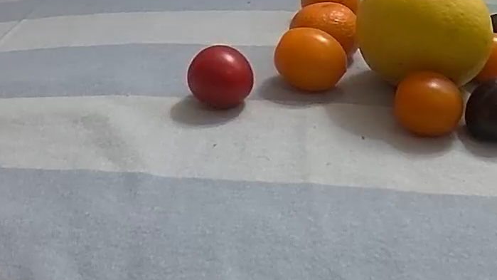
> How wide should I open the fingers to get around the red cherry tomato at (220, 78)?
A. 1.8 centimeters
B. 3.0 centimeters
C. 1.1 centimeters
B. 3.0 centimeters
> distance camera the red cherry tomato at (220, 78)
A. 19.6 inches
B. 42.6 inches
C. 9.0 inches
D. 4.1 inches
C. 9.0 inches
